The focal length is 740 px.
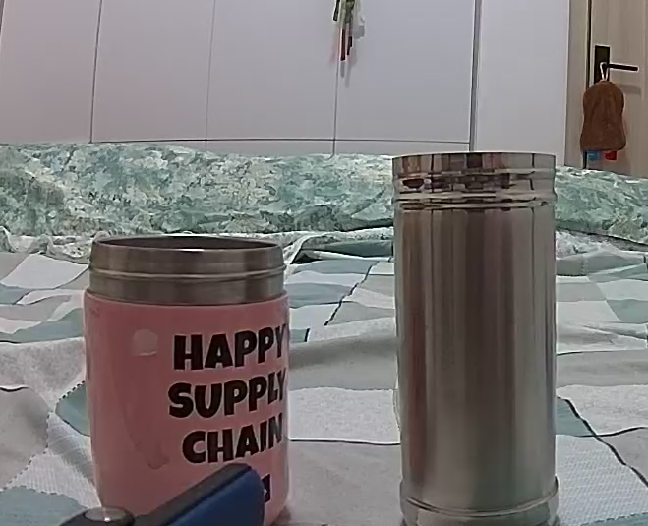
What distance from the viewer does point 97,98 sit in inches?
95.85

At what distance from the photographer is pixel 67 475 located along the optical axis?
31.4 centimetres

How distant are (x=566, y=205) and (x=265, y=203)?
1.594 feet

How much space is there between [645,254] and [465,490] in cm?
89.5

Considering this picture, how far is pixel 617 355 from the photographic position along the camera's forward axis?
536mm

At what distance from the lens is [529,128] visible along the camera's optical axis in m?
2.236

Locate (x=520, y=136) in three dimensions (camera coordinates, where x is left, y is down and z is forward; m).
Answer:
(-0.611, -0.405, 2.241)

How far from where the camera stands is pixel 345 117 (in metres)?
2.313

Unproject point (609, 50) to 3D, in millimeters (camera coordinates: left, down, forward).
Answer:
(-892, -699, 2174)

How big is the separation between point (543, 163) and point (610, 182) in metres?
1.023

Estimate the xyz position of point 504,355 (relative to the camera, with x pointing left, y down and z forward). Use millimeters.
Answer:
(-64, 33, 255)

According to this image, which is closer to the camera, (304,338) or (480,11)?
(304,338)

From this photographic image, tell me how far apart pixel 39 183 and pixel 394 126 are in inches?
50.56

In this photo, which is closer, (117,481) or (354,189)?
(117,481)

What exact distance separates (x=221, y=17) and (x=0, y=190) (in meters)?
1.269

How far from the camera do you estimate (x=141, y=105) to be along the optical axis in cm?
241.1

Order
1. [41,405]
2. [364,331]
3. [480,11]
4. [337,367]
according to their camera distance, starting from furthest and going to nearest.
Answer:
[480,11]
[364,331]
[337,367]
[41,405]

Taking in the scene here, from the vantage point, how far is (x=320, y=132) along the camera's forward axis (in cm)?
233.0

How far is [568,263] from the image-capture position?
3.301 feet

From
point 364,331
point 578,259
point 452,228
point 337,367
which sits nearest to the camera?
point 452,228

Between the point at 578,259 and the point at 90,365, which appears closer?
the point at 90,365

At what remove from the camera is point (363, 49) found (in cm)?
228.6

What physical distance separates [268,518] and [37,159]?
126.1cm
